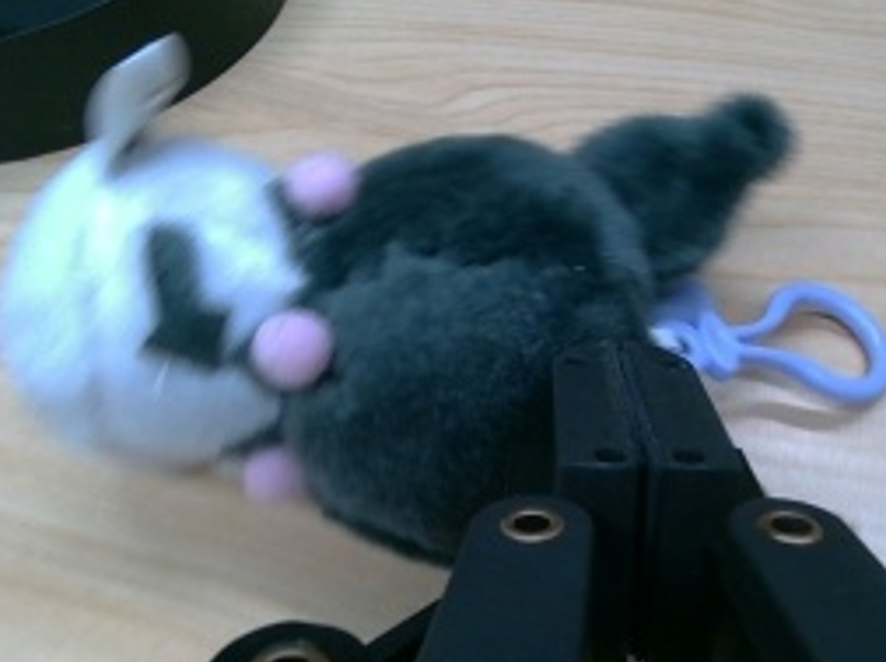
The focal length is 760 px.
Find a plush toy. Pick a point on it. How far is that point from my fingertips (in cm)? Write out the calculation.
Where the fingertips would meet: pixel (611, 436), depth ≈ 11.2 cm
Plush toy: pixel (313, 320), depth ≈ 11.4 cm
Ahead = object depth - fingertip depth = 11.4 - 11.2 = 0.2 cm
Right of the fingertips ≈ -4.5 cm
Down from the fingertips ≈ -1.7 cm
Distance = √(ahead² + right² + down²) = √(0.2² + (-4.5)² + (-1.7)²) = 4.8 cm
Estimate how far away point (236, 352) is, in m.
0.11
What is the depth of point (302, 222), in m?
0.12
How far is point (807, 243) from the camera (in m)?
0.17
